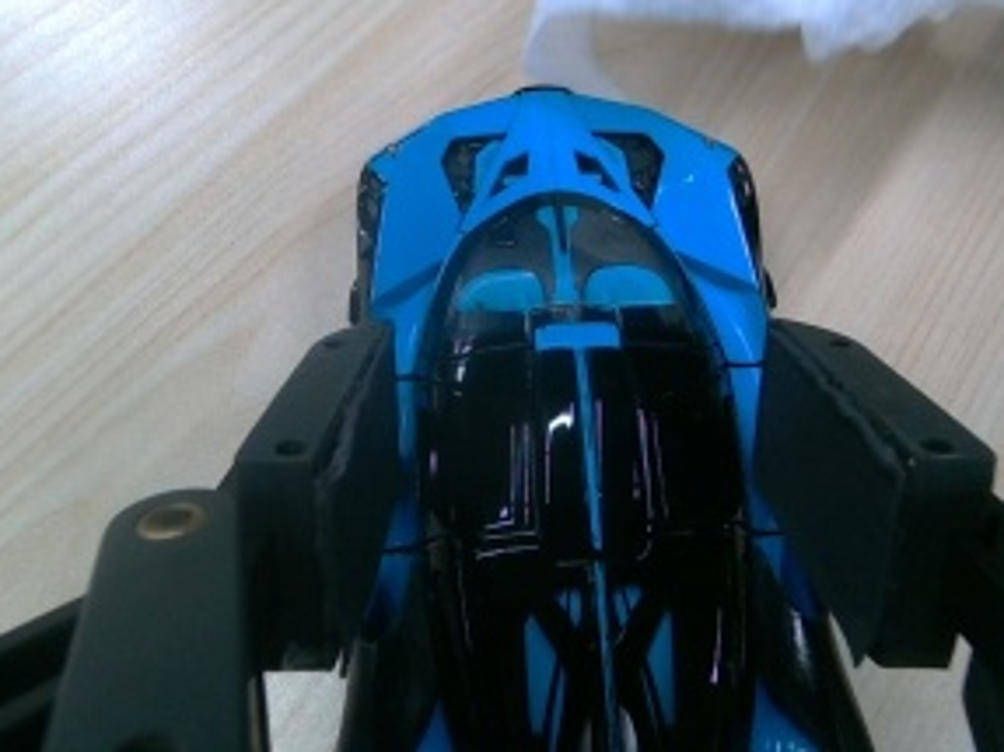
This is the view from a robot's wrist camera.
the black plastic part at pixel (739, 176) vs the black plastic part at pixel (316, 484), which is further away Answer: The black plastic part at pixel (739, 176).
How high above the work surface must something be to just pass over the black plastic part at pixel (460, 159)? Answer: 21 mm.
